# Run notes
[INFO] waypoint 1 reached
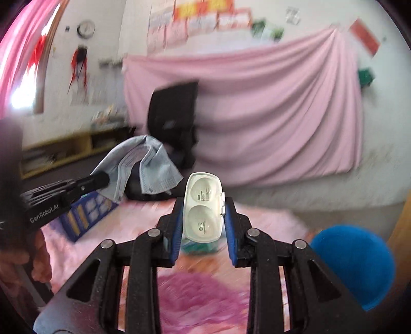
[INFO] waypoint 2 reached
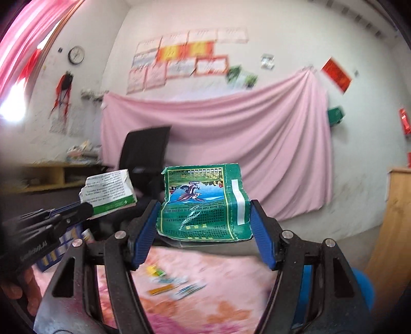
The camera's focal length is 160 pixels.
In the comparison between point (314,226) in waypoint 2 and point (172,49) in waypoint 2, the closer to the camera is point (314,226) in waypoint 2.
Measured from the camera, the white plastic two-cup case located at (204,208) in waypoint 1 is 10.9 centimeters away.
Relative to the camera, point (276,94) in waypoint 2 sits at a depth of 101.9 centimeters.
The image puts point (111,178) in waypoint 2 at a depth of 17.3 centimeters.
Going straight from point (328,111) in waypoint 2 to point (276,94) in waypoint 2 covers 46.0 centimeters.
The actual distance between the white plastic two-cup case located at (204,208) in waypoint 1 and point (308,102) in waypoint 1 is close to 110.5 centimeters.
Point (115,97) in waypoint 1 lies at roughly 134.6 centimeters from the camera.
